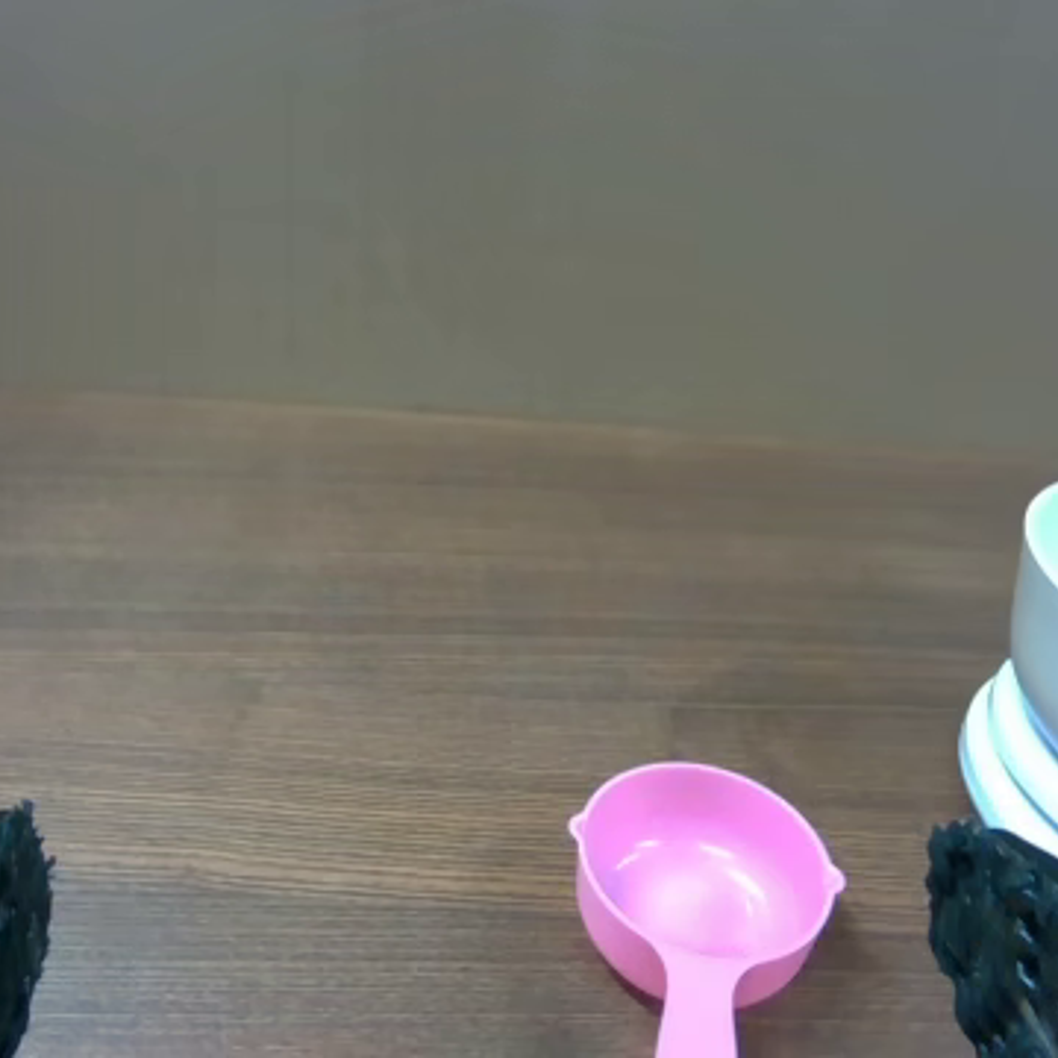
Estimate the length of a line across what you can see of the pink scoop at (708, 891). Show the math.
True size ≈ 7.6 cm
Edges: (638, 767), (767, 995)
Size in the image = √((767 − 638)² + (995 − 767)²) = 262 px
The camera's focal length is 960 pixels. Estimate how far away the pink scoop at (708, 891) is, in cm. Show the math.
Depth = focal length × true size ÷ size in the image = 960 × 7.6 ÷ 262 = 27.8 cm
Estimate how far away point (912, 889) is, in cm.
30.9
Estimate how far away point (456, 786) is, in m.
0.33
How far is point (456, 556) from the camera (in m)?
0.46
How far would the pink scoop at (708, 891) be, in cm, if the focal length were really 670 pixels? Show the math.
Depth = focal length × true size ÷ size in the image = 670 × 7.6 ÷ 262 = 19.4 cm
